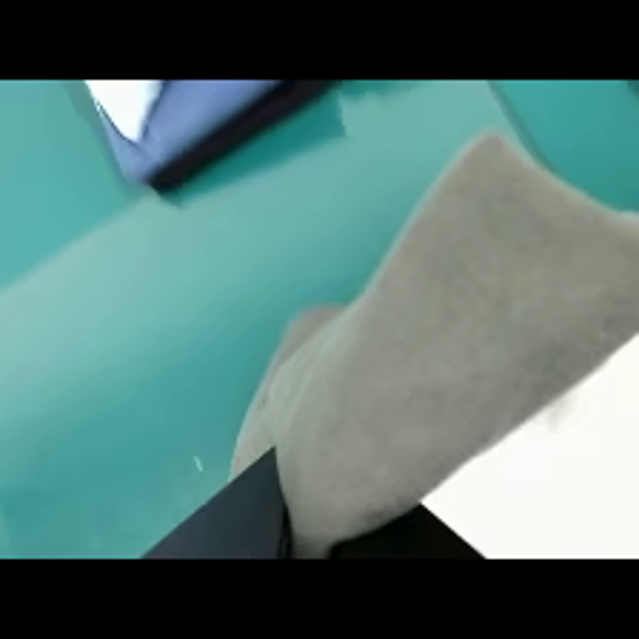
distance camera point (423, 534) approximately 11.4 centimeters
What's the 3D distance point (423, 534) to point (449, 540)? approximately 0.4 centimeters
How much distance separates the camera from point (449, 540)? approximately 11.2 centimeters
